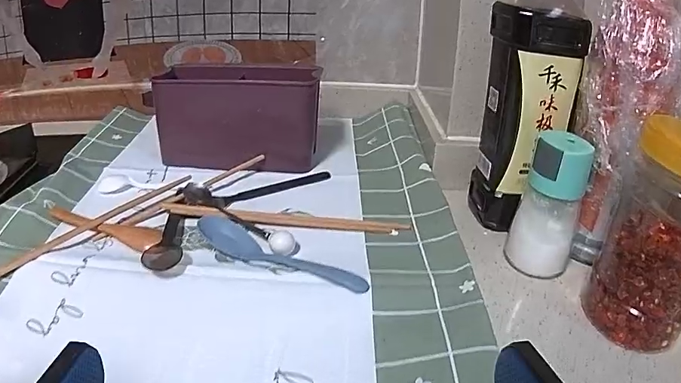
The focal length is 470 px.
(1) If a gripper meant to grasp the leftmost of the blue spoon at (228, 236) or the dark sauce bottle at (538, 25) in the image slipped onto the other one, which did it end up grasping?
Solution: the dark sauce bottle
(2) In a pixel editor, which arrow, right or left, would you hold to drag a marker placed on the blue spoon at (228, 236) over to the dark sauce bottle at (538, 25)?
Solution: right
